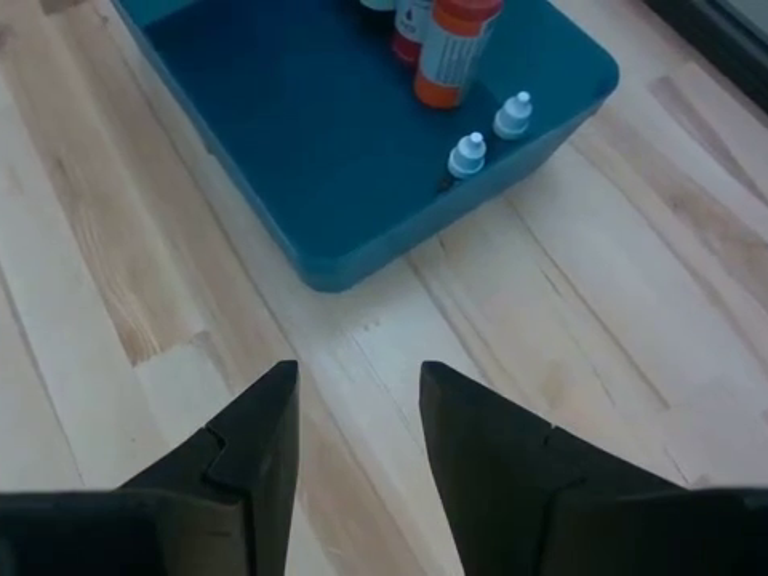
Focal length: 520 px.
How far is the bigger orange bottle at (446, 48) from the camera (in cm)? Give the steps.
Physical span: about 3.0 cm
Endpoints: (425, 43), (478, 56)
Span in the image = sqrt((478 - 425)^2 + (56 - 43)^2) = 55 px
Distance = focal length * physical span / span in the image = 520 * 3.0 / 55 = 28.4 cm
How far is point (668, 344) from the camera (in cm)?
27.0
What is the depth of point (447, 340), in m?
0.275
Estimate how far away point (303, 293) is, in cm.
28.6
